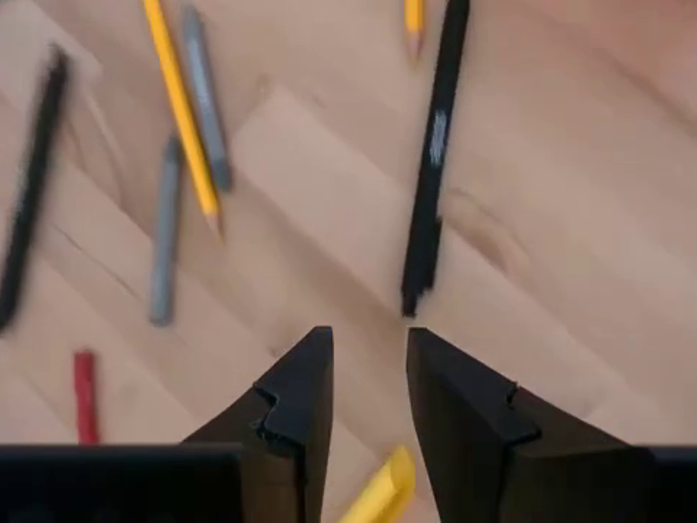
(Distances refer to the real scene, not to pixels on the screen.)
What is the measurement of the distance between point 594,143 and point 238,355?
172 millimetres

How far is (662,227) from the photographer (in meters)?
0.184

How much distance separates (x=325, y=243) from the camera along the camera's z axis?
0.673 ft

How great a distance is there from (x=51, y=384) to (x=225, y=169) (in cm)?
13.6

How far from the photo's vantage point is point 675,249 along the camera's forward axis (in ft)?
0.599

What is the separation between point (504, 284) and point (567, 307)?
0.082 ft

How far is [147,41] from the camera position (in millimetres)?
225

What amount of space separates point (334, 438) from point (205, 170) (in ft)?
0.430

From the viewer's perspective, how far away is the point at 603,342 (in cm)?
18.4

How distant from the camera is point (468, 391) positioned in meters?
0.075

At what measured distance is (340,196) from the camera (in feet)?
0.673

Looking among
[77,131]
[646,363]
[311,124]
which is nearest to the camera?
[646,363]

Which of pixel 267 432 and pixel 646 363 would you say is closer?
pixel 267 432

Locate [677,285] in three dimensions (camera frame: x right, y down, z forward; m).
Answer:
(0.124, 0.009, 0.182)

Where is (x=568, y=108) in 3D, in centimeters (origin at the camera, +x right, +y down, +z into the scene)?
(8.8, -6.1, 19.2)

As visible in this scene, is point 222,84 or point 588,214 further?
point 222,84

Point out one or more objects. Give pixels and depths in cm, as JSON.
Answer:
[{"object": "yellow pencil", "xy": [381, 491], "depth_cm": 19.0}]

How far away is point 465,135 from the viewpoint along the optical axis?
7.79 inches
